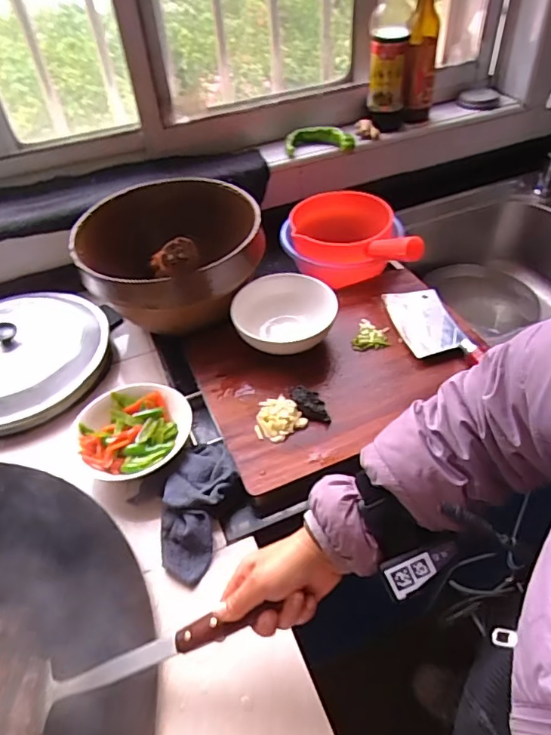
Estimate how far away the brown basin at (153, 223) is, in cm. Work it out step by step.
Edges: (68, 247), (266, 247)
Physical size ≈ 31.1 cm
Size in the image = 266 - 68 = 198 px
Focal length ≈ 520 px
Distance from the camera = focal length * physical size / size in the image = 520 * 31.1 / 198 = 81.7 cm
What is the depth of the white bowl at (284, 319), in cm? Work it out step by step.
Edges: (229, 313), (337, 313)
Physical size ≈ 15.5 cm
Size in the image = 337 - 229 = 108 px
Distance from the camera = focal length * physical size / size in the image = 520 * 15.5 / 108 = 74.6 cm
